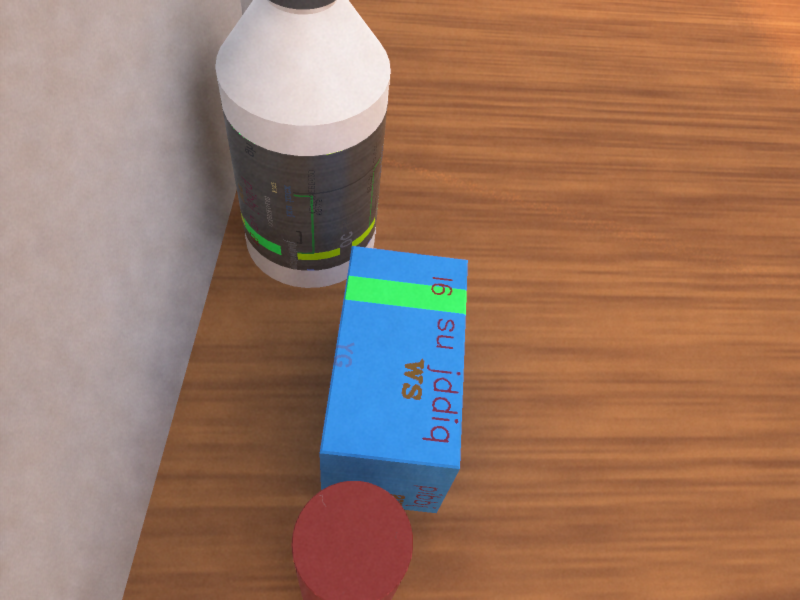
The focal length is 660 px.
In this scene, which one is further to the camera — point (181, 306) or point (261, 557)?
point (181, 306)

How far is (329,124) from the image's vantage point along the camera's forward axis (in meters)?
0.238

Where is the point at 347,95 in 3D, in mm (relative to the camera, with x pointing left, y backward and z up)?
(19, -237, 73)

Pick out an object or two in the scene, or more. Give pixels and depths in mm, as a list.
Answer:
- box (398, 377): 239 mm

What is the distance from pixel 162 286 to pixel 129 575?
110 mm

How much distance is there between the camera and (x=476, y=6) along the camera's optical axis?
0.461 meters

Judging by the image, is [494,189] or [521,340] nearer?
[521,340]

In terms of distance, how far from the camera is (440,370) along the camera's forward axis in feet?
0.792

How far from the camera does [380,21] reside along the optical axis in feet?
1.451

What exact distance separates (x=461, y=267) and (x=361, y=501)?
0.106 meters

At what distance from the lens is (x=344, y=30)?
0.230m

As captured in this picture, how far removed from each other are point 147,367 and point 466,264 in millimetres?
129

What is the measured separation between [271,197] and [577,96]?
238mm

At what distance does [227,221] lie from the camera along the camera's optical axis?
13.48 inches

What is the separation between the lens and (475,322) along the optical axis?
12.75 inches

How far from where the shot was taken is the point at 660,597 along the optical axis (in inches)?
10.38

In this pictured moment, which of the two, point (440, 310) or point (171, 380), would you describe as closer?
point (440, 310)

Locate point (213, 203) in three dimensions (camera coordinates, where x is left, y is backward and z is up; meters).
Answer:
(0.088, -0.311, 0.045)
